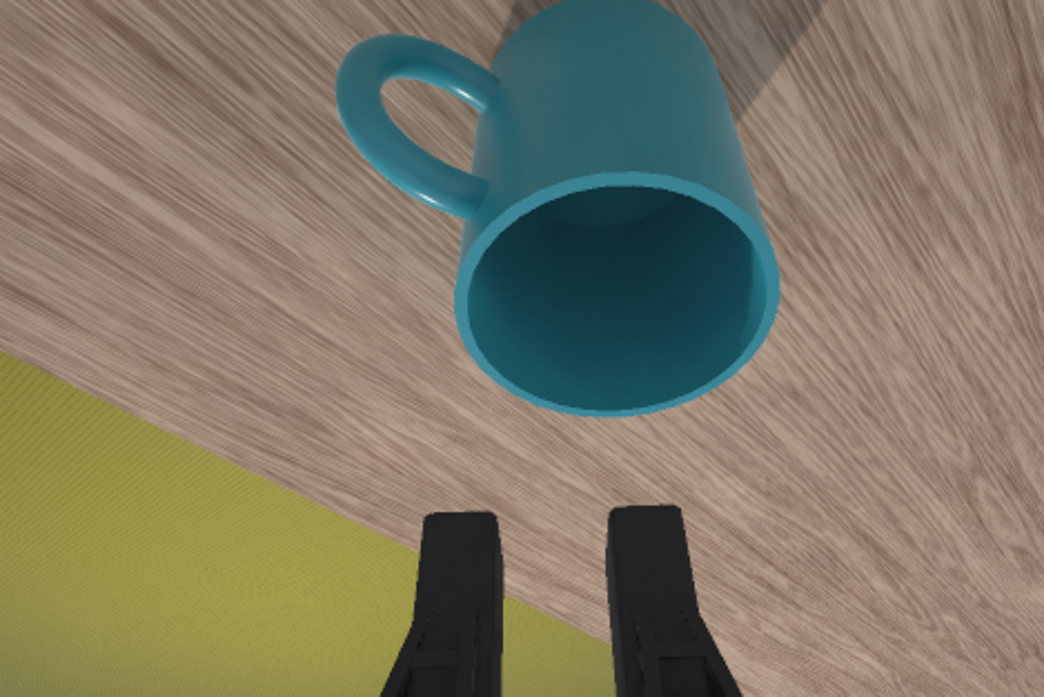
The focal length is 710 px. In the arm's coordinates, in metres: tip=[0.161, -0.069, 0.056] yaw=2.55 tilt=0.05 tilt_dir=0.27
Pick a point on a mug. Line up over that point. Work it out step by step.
Mug: pixel (599, 257)
Where the gripper would land: (554, 69)
Gap right in the image ≈ 0.014 m
Gap up in the image ≈ -0.055 m
Image right, in the arm's axes = (cos(yaw), sin(yaw)) = (cos(2.55), sin(2.55)) = (-0.830, 0.558)
Image up, in the arm's axes = (-sin(yaw), cos(yaw)) = (-0.558, -0.830)
Move = gap right × image right + gap up × image up = 0.014 × (-0.830, 0.558) + (-0.055) × (-0.558, -0.830) = (0.019, 0.053) m
Goal = tip + move = (0.161, -0.069) + (0.019, 0.053) = (0.180, -0.016) m
Distance to move = √(0.019² + 0.053²) = 0.056 m
Lined up before moving (within 0.02 m)? 0.056 ≥ 0.02, so no
